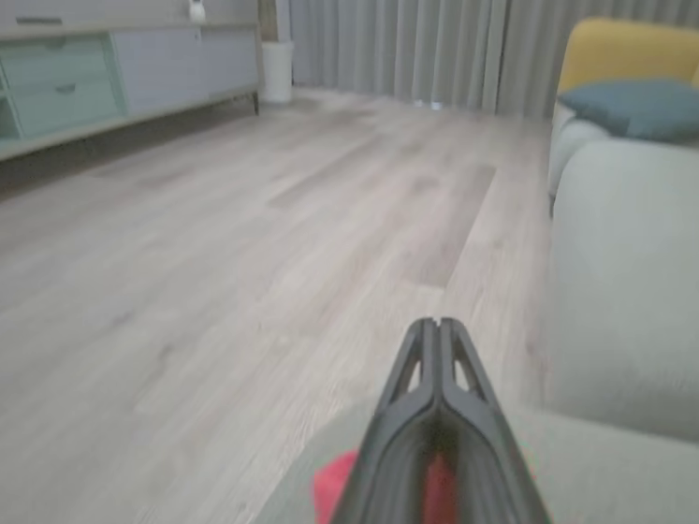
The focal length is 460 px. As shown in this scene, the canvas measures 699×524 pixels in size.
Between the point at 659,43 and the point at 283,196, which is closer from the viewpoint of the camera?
the point at 283,196

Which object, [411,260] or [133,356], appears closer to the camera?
[133,356]

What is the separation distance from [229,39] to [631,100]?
2.005 meters

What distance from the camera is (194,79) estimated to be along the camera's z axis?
2.360 m

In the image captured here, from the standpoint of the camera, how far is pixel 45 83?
1.756m

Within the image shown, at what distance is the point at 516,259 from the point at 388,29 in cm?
269.9

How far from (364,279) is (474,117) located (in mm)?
2302

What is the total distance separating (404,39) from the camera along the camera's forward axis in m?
3.415

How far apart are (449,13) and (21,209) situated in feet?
9.230

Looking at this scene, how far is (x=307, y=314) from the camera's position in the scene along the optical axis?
1.104 meters

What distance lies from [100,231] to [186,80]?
43.26 inches

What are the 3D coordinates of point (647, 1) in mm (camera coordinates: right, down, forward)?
(1885, -1689, 2702)

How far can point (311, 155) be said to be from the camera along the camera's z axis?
7.273 feet

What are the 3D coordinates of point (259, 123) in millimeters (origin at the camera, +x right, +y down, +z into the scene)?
(-484, -764, 2731)

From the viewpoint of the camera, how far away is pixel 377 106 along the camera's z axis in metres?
3.322

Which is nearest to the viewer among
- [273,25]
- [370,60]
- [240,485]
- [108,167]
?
[240,485]

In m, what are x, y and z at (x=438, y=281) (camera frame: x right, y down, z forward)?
(0.243, 0.053, 1.234)

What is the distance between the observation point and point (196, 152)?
221.3 cm

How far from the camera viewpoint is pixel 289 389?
89.2 centimetres

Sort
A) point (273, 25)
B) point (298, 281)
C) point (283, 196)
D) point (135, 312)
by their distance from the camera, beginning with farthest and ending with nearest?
point (273, 25) > point (283, 196) > point (298, 281) > point (135, 312)

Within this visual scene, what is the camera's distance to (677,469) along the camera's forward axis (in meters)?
0.294

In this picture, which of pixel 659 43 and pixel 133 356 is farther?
pixel 659 43

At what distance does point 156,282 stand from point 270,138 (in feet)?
4.546
